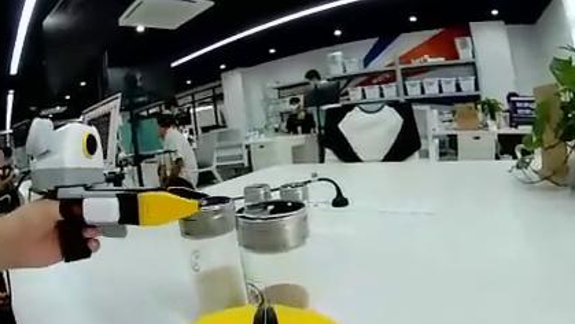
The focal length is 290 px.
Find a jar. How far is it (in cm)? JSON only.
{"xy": [272, 227], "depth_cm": 19.4}
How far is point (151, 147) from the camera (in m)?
2.02
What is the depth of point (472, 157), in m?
2.20
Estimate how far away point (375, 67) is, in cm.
464.9
